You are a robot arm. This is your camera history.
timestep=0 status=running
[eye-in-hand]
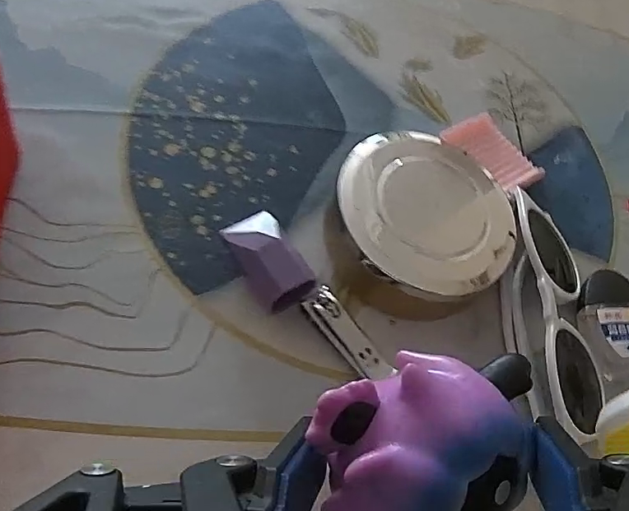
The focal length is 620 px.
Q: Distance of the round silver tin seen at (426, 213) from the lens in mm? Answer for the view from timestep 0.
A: Approx. 234 millimetres.
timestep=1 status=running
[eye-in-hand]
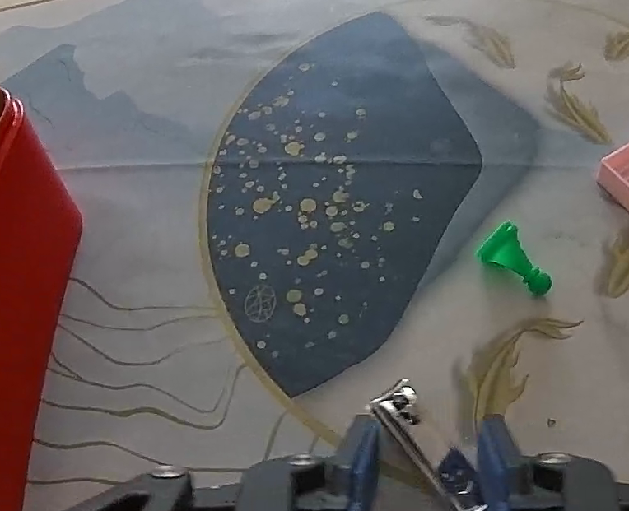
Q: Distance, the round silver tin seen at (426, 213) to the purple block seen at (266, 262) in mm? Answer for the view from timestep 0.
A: Approx. 63 millimetres.
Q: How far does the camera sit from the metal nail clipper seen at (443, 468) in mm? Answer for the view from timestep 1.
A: Approx. 153 millimetres.
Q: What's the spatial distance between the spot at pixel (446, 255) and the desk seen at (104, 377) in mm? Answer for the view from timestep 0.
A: Approx. 133 millimetres.
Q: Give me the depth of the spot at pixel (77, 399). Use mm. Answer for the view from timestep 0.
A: Approx. 202 millimetres.
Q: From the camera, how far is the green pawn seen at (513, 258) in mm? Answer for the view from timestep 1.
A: Approx. 188 millimetres.
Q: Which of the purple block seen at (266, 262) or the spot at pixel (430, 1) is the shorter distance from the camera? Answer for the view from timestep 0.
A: The purple block seen at (266, 262).
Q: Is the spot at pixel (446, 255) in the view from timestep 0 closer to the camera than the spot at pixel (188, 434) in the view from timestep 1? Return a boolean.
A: False
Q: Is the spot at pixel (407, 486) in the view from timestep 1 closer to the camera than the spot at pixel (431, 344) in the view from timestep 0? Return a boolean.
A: True
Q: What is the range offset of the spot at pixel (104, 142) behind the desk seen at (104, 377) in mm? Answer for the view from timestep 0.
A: Approx. 57 millimetres.
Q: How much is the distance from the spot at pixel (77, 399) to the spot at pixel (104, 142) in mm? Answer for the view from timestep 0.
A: Approx. 118 millimetres.
